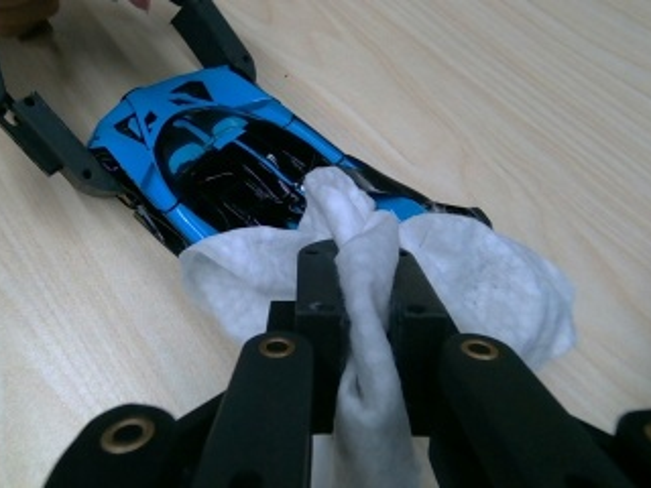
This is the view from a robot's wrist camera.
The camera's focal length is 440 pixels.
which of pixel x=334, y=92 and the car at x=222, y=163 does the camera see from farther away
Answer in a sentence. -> Pixel x=334, y=92 is farther.
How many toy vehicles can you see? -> Just one
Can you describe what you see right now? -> My black gripper is holding a white cloth against a blue toy car on a light wooden surface, with another pair of black gripper jaws around the car's far end.
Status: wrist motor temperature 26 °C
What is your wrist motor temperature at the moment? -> My wrist motor temperature is 26 °C.
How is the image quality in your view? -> Slightly soft and grainy
